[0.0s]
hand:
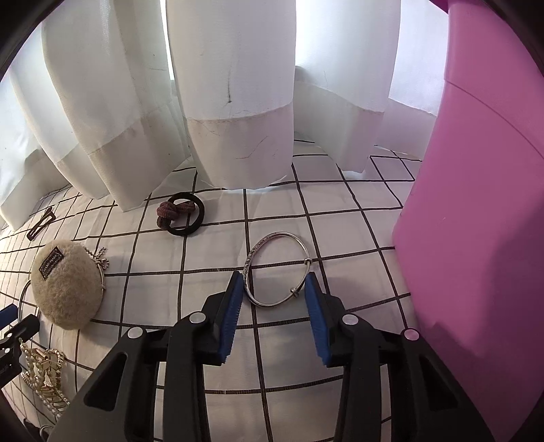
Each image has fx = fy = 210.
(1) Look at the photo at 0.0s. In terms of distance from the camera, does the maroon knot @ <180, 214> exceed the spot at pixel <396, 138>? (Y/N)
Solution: N
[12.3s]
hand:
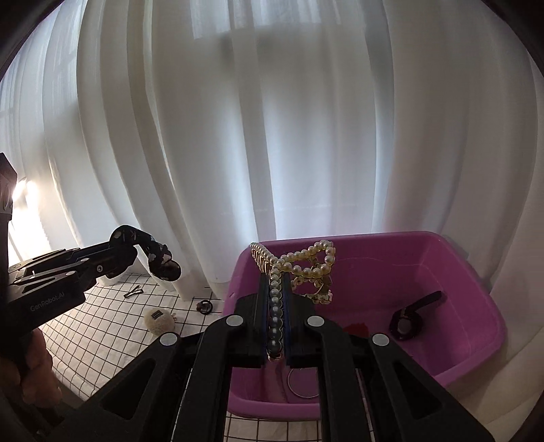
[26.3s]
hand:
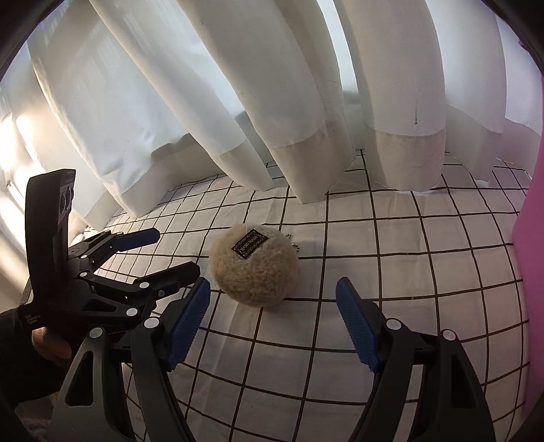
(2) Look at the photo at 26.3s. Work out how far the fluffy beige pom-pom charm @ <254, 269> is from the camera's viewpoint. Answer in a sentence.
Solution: The fluffy beige pom-pom charm @ <254, 269> sits about 142 millimetres away.
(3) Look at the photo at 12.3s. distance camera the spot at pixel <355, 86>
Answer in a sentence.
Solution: I'd say 241 millimetres.
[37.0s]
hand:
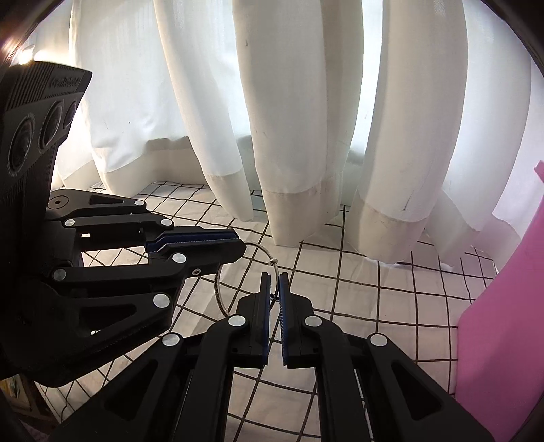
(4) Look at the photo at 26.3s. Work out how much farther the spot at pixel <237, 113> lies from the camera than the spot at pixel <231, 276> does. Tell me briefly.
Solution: 104 millimetres.
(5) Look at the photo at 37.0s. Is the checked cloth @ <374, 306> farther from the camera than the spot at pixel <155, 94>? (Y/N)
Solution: N
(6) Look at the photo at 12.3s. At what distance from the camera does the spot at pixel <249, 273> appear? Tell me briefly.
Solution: Looks like 292 millimetres.
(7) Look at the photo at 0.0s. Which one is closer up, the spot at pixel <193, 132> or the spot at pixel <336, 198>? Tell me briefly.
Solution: The spot at pixel <193, 132>.
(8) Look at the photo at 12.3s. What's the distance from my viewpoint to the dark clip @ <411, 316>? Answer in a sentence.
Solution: It's about 306 millimetres away.
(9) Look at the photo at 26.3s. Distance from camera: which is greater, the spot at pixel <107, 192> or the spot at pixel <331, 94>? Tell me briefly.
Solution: the spot at pixel <107, 192>
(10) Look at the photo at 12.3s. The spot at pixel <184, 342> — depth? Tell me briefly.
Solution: 67 millimetres from the camera.
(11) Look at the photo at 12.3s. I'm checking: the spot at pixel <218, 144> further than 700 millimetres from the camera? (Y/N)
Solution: N
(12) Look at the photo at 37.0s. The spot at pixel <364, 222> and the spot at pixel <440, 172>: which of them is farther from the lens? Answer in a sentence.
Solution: That would be the spot at pixel <364, 222>.
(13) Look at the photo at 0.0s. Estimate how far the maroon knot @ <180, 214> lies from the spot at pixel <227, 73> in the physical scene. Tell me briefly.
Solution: roughly 112 millimetres
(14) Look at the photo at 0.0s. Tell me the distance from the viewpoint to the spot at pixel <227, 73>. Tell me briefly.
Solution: Looks like 95 millimetres.
